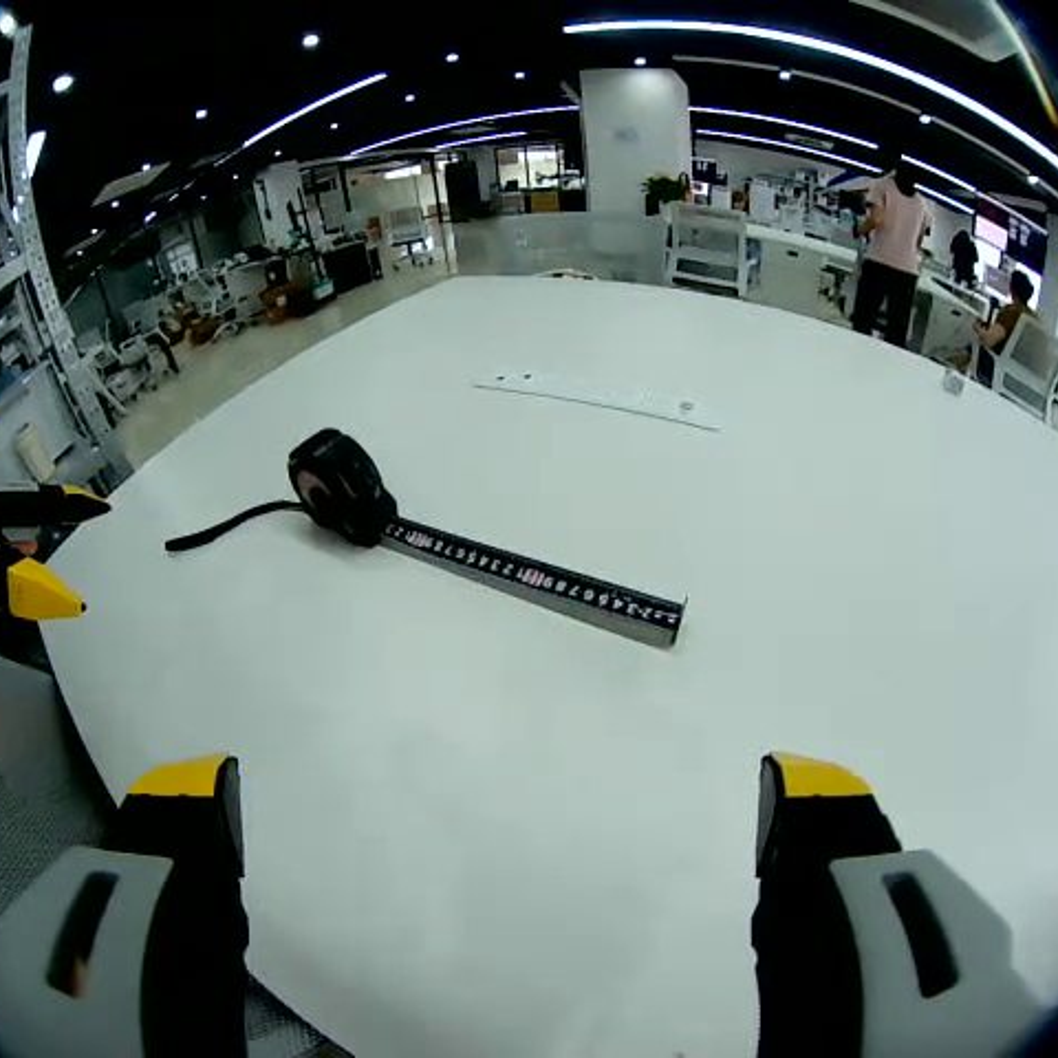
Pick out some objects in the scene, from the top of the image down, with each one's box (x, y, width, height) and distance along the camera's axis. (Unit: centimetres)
- green potted plant: [641, 174, 49, 42]; 281.3 cm
- white office chair: [666, 203, 86, 92]; 223.4 cm
- white office chair: [388, 205, 46, 66]; 486.2 cm
- white ruler: [474, 370, 247, 62]; 46.6 cm
- black tape measure: [165, 428, 520, 218]; 32.8 cm

